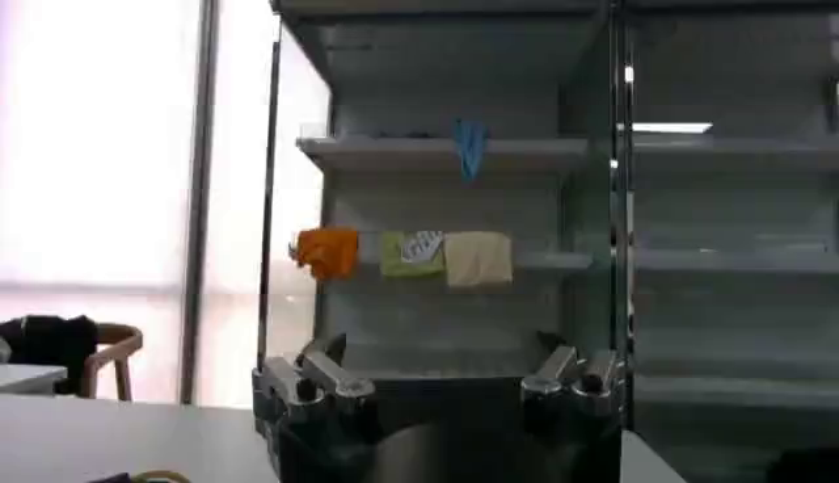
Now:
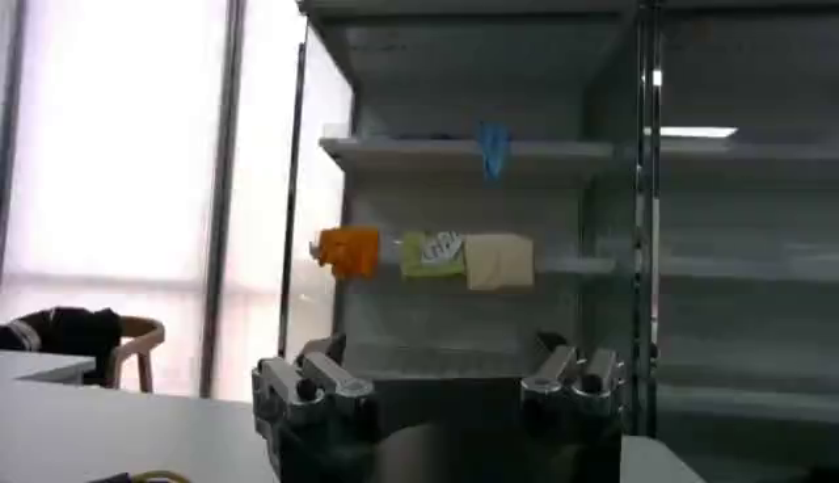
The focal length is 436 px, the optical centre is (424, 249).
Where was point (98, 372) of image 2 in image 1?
[71, 381]
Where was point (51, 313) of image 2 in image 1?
[23, 321]
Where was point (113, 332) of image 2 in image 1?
[88, 340]
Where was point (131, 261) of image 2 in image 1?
[107, 267]
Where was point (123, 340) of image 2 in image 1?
[99, 348]
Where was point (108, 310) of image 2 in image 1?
[82, 317]
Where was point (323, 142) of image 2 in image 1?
[300, 142]
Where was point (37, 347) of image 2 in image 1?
[7, 357]
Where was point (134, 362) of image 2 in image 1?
[111, 370]
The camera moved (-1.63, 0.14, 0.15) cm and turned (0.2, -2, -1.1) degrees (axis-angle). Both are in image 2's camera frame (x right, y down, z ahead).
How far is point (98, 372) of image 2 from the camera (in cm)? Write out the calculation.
Match in image 1: (71, 381)
Lens distortion: small
Without the rotation = (71, 381) rotated by (-0.2, 2, 1.1) degrees = (93, 373)
Shift in x = 93 - 98 = -5 px, too small to triangulate
Depth ≈ 176.3 cm
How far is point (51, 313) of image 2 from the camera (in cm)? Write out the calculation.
Match in image 1: (23, 321)
Lens distortion: small
Without the rotation = (23, 321) rotated by (-0.2, 2, 1.1) degrees = (49, 313)
Shift in x = 49 - 51 = -2 px, too small to triangulate
Depth ≈ 177.0 cm
